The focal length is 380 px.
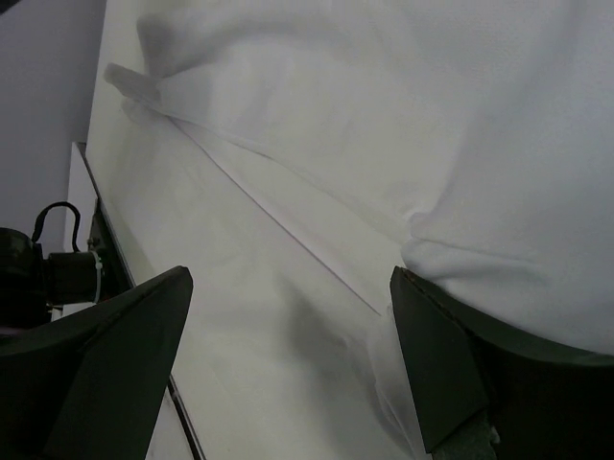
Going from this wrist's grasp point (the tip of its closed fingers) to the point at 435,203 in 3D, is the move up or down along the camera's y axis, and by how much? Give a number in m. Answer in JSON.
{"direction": "up", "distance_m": 0.028}

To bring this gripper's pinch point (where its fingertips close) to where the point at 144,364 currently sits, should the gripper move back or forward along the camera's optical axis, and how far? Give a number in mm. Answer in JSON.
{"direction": "back", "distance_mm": 43}

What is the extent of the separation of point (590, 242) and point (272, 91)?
166mm

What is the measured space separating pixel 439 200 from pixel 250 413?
171 millimetres

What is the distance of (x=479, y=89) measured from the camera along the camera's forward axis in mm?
123

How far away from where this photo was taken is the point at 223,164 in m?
0.25

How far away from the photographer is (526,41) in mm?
112

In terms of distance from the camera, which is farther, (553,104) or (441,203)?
(441,203)

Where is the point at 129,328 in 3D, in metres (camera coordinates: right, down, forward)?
(-0.047, 0.024, 0.098)

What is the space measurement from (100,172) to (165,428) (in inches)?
14.12

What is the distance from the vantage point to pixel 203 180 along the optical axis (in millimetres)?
271

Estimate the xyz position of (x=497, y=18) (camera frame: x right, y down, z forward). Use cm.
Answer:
(6.1, -6.9, 11.8)

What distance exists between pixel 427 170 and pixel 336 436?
0.410ft

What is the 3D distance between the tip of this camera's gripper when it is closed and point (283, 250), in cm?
5.3

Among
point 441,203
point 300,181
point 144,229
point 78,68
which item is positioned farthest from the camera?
point 78,68

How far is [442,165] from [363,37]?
70 millimetres

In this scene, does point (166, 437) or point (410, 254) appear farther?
point (166, 437)

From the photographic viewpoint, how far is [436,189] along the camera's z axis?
5.25 inches

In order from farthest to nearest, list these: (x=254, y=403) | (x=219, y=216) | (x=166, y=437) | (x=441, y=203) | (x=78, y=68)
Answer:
(x=78, y=68) → (x=166, y=437) → (x=219, y=216) → (x=254, y=403) → (x=441, y=203)

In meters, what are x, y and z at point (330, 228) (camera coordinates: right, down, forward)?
(0.011, -0.003, 0.175)

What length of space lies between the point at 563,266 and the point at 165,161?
30.6cm

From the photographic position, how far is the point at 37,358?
6.5 centimetres

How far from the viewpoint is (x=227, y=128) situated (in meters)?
0.24

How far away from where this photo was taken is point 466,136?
12.6 cm

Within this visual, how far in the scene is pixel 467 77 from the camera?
0.13 meters

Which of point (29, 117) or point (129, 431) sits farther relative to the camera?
point (29, 117)

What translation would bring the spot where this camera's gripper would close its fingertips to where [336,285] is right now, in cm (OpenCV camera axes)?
(1.9, 0.6, 2.2)
